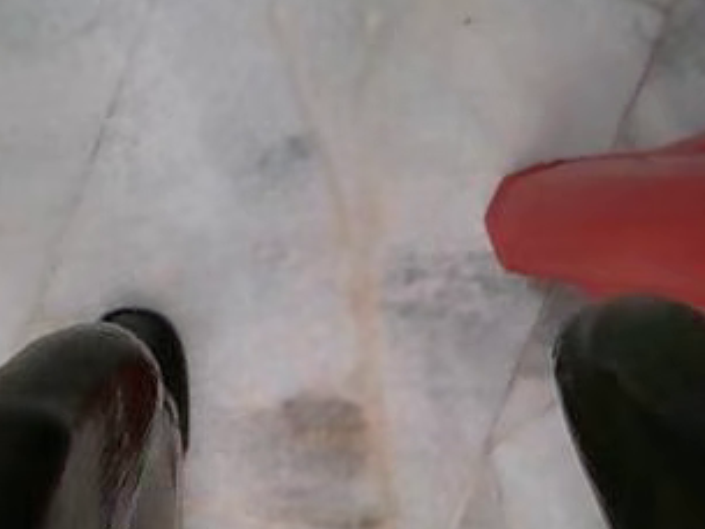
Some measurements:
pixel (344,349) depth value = 64 cm.
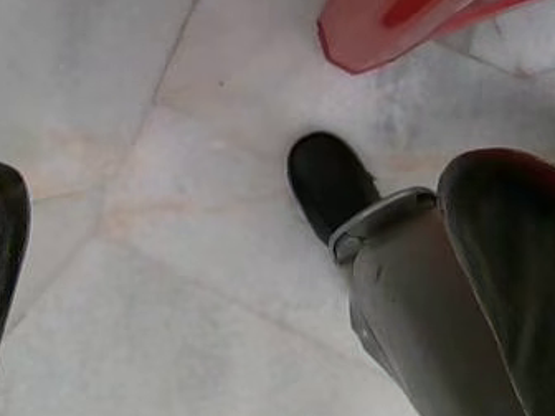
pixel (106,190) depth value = 66 cm.
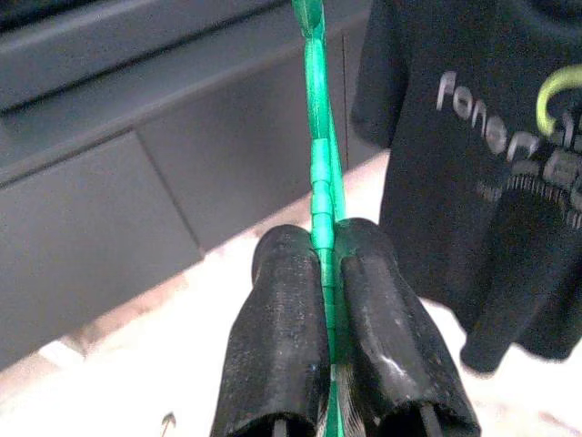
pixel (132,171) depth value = 56 cm.
